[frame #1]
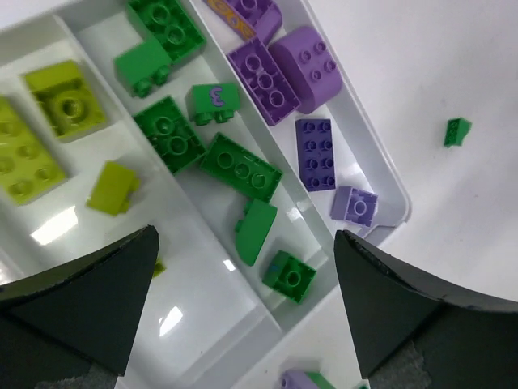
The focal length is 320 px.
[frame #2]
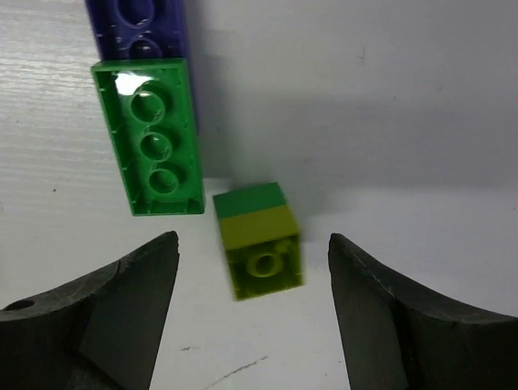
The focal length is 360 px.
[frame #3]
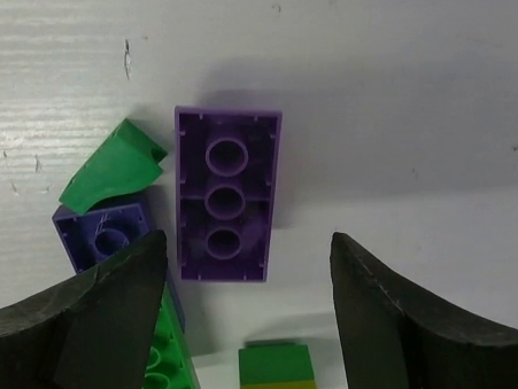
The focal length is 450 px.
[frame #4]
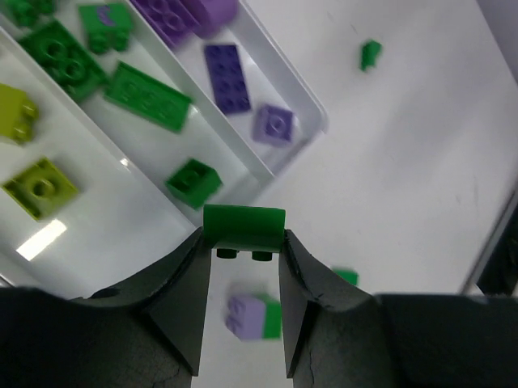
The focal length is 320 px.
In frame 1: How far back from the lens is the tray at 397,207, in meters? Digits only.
0.295

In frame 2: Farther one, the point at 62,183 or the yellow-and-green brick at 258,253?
point at 62,183

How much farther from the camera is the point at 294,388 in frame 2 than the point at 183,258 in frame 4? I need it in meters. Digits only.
0.184

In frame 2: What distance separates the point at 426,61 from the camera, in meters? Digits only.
0.143

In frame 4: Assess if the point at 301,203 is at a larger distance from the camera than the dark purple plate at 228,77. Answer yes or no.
yes

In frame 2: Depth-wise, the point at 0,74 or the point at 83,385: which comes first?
point at 83,385

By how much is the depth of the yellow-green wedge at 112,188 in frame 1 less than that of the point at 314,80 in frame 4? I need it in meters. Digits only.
0.148

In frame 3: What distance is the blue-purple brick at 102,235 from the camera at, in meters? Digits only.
0.163

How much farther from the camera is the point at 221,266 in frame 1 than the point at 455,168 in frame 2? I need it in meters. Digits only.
0.086

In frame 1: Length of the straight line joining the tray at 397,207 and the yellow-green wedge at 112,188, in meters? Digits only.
0.243

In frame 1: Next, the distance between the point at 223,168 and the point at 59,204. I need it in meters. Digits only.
0.117

